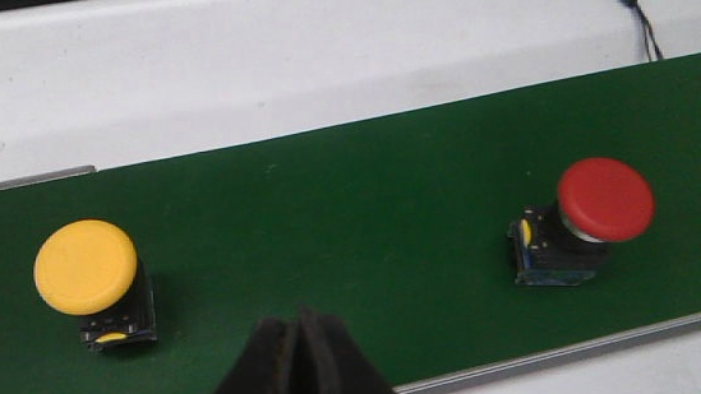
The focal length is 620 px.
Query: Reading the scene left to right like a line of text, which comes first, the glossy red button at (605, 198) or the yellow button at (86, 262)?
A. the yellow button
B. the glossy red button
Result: A. the yellow button
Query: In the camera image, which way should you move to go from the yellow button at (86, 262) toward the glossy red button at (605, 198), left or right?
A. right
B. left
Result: A. right
